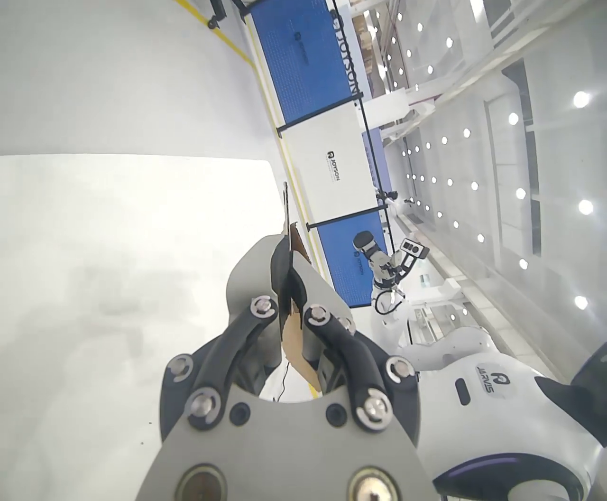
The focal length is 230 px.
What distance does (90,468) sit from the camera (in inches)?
8.13

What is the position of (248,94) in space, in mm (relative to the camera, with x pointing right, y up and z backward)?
(-458, 1751, -2420)

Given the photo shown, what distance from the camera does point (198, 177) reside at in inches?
18.47

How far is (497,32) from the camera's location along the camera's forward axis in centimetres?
342.1

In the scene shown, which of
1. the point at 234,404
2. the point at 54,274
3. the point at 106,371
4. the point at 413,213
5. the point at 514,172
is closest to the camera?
the point at 234,404

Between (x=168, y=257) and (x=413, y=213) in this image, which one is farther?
(x=413, y=213)

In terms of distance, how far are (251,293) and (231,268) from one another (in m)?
0.44

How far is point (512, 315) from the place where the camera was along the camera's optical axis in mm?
4956

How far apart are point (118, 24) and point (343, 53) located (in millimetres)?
2617

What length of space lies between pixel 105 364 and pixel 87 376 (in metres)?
0.02

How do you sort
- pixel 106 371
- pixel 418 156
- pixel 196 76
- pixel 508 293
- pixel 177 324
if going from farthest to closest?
1. pixel 418 156
2. pixel 508 293
3. pixel 196 76
4. pixel 177 324
5. pixel 106 371

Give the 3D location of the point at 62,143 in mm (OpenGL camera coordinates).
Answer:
(-818, 403, -751)

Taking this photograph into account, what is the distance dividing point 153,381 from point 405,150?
28.772 ft

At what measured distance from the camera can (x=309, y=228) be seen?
11.469ft

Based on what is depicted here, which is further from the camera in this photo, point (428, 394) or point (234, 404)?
point (428, 394)

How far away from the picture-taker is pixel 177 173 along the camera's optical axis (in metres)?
0.41

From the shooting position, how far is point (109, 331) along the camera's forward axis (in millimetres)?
261

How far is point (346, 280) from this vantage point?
11.867 ft

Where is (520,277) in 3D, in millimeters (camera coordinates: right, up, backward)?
(5227, -506, -4817)

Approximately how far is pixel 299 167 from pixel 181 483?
3.46 metres

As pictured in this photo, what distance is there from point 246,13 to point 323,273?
12.249 ft

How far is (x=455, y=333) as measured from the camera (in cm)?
67.2

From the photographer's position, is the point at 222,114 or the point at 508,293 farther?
the point at 508,293
